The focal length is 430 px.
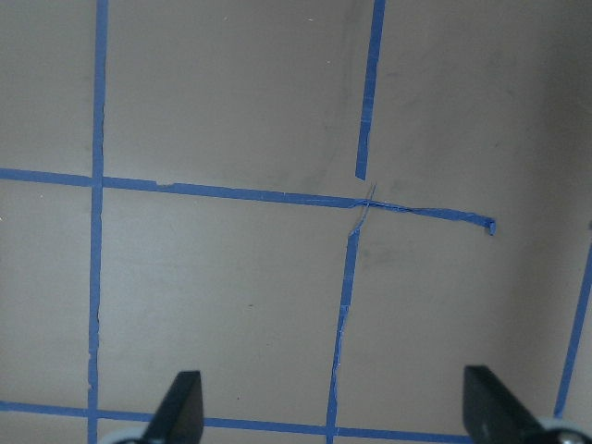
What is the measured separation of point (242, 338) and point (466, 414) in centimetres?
31.0

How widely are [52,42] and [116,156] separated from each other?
11.3cm

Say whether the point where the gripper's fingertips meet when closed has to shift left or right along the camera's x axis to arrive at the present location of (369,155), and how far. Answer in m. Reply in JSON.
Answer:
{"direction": "right", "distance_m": 0.055}

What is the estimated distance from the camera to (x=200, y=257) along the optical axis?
41.4 centimetres

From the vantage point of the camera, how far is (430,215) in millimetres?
411

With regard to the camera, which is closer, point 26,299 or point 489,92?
point 489,92

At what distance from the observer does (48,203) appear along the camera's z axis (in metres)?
0.404

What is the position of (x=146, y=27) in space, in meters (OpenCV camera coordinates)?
(-0.133, -0.174, 0.379)

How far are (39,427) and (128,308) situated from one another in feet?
0.539

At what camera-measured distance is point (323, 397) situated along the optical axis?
441mm

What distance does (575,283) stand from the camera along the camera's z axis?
425mm

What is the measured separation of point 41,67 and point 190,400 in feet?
1.229

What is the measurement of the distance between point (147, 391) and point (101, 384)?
0.047 m

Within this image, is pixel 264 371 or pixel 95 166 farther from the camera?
pixel 264 371

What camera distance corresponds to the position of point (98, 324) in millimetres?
424

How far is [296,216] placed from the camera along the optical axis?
0.409m

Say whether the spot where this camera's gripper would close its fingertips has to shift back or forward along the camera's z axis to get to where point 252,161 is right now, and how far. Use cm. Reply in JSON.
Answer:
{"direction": "forward", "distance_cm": 24.0}

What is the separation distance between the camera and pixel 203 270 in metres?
0.417

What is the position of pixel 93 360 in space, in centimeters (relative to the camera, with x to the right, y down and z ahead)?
(-20.4, 13.7, 43.0)

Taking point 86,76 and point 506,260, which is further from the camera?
point 506,260

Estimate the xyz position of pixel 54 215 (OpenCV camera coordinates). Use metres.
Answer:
(-0.230, -0.008, 0.405)

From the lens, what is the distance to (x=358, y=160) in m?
0.401

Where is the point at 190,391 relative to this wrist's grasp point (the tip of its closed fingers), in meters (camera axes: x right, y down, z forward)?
(-0.045, -0.007, -0.030)

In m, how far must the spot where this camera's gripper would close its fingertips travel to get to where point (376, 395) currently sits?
0.313

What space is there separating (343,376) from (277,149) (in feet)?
0.780
